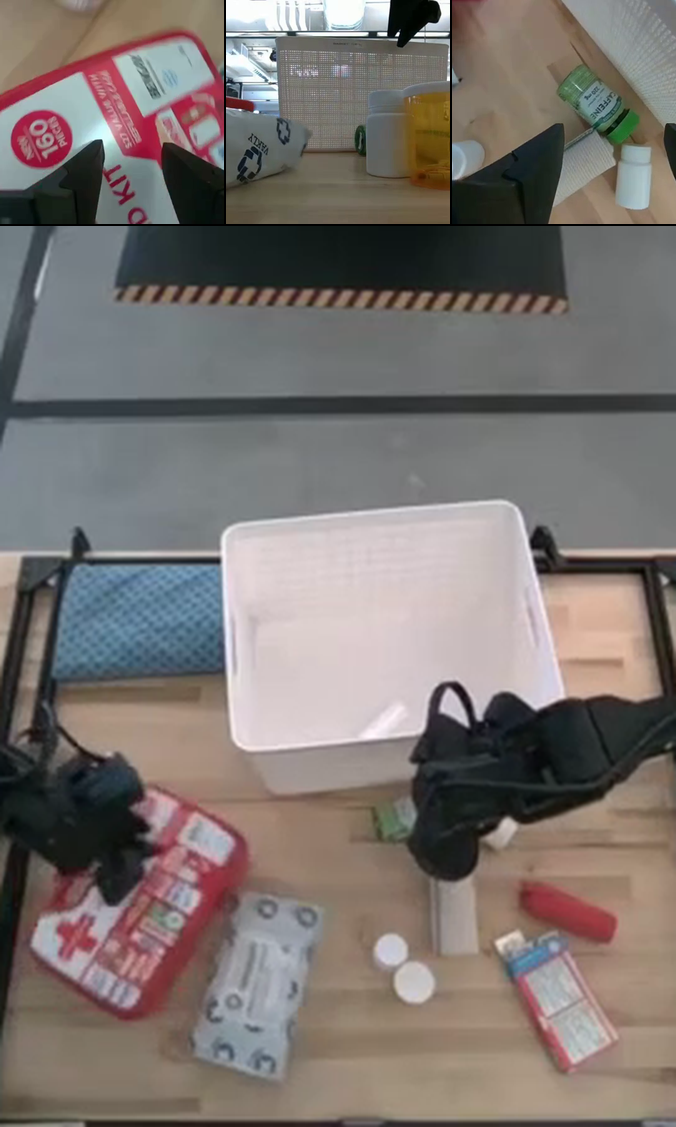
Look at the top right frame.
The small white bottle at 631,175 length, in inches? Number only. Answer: 2.9
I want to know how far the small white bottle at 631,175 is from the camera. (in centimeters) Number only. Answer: 26.9
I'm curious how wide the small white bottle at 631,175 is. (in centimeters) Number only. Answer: 4.0
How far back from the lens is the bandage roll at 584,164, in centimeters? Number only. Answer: 26.2
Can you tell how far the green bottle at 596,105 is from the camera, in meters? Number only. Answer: 0.256
